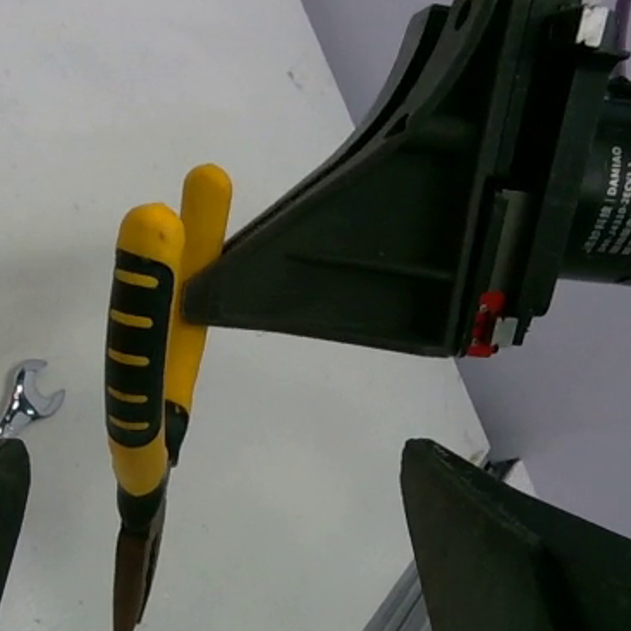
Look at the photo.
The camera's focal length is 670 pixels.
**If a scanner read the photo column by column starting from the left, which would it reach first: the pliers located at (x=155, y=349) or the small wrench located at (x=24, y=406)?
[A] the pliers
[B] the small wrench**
[B]

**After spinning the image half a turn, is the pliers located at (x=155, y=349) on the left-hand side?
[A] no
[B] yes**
[A]

